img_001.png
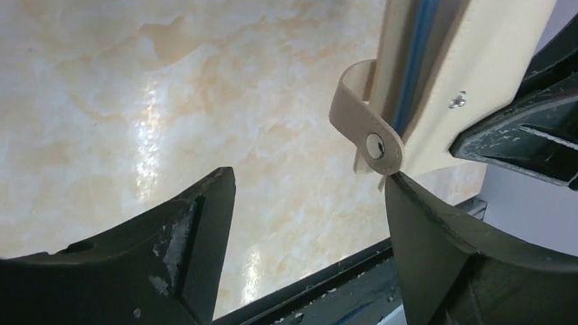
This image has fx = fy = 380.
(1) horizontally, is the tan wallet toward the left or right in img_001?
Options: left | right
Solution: right
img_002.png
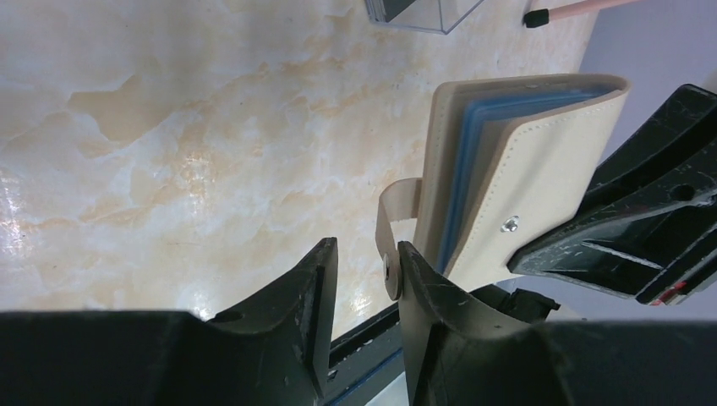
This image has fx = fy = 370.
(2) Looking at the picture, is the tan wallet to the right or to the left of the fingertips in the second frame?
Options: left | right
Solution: right
